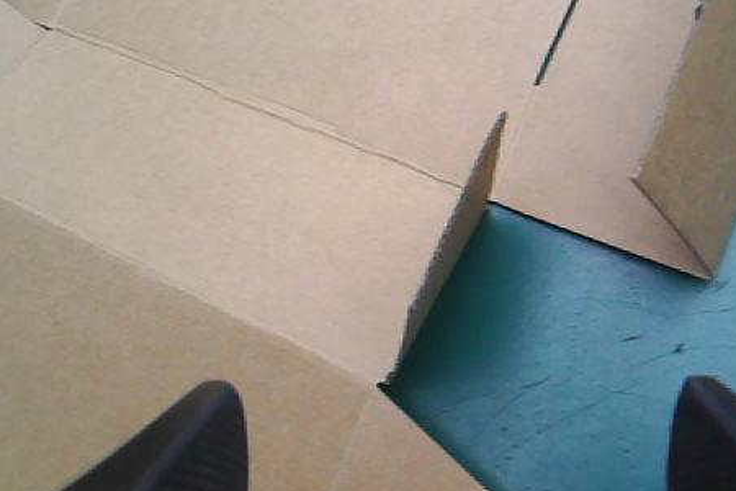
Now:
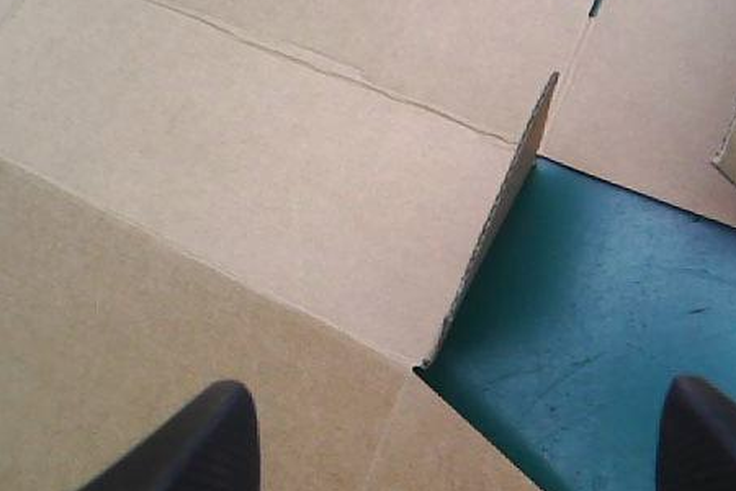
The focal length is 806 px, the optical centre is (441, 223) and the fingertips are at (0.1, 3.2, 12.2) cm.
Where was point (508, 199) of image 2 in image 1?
[462, 232]
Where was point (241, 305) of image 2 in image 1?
[217, 329]
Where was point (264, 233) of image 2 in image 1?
[241, 264]
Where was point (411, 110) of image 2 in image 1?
[379, 161]
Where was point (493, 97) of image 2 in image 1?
[451, 150]
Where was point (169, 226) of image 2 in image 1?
[153, 257]
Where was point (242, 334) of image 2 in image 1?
[218, 356]
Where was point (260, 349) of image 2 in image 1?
[234, 369]
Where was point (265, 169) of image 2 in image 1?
[245, 209]
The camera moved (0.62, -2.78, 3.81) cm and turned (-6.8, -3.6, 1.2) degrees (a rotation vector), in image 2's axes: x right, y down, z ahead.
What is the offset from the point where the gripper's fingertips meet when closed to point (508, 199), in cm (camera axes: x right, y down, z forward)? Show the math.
Same point in image 1: (462, 232)
Lens distortion: small
Corrected for the turn = (462, 232) rotated by (6.8, 3.6, -1.2) degrees = (512, 135)
Disparity in y = 135 - 199 = -64 px
Pixels from centre = 135 - 223 = -88 px
Depth = (focal length × move down - pixels from centre × move ahead) / disparity = (806 × (-2.78) - (-88) × 3.81) / (-64) = (-2240.68 - (-335.28)) / (-64) = -1905.4 / (-64) = 29.8 cm
Right of the camera = (x - centre x) × depth / focal length = (508 - 441) × 29.8 / 806 = 2.5 cm
Down from the camera = (y - centre y) × depth / focal length = (199 - 223) × 29.8 / 806 = -0.9 cm
Offset = (right, down, depth) - fingertips = (2.5, -0.9, 29.8) - (0.1, 3.2, 12.2) = (2.4, -4.1, 17.6) cm
Between the fingers? no
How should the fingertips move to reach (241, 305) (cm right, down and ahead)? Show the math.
Same point in image 1: (217, 329)
Lens distortion: small
Corrected for the turn = (217, 329) rotated by (6.8, 3.6, -1.2) degrees = (274, 236)
Disparity in y = 236 - 305 = -69 px
Pixels from centre = 236 - 223 = 13 px
Depth = (focal length × move down - pixels from centre × move ahead) / disparity = (806 × (-2.78) - 13 × 3.81) / (-69) = (-2240.68 - 49.53) / (-69) = -2290.21 / (-69) = 33.2 cm
Right of the camera = (x - centre x) × depth / focal length = (241 - 441) × 33.2 / 806 = -8.2 cm
Down from the camera = (y - centre y) × depth / focal length = (305 - 223) × 33.2 / 806 = 3.4 cm
Offset = (right, down, depth) - fingertips = (-8.2, 3.4, 33.2) - (0.1, 3.2, 12.2) = (-8.3, 0.2, 21.0) cm
Between the fingers? no
